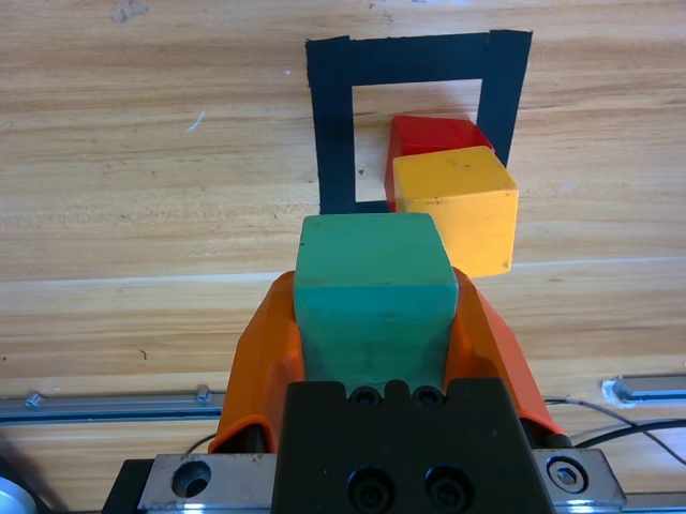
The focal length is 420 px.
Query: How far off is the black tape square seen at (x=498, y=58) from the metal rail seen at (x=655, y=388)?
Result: 28.5 centimetres
